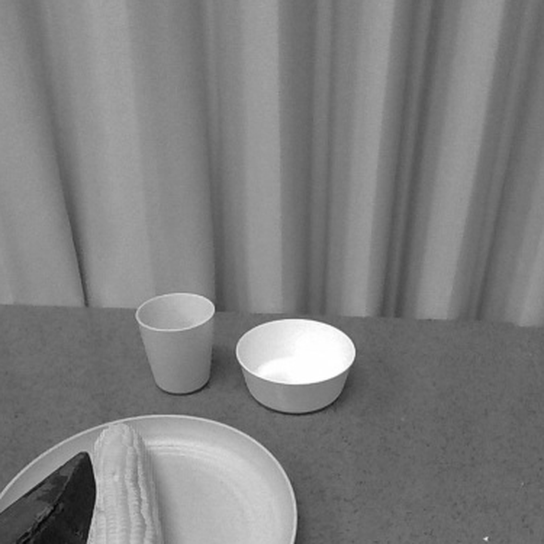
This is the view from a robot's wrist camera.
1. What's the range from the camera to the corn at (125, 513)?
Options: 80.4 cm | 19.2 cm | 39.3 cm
39.3 cm
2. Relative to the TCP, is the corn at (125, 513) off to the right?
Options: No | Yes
No
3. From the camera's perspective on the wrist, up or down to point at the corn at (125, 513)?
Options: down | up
down
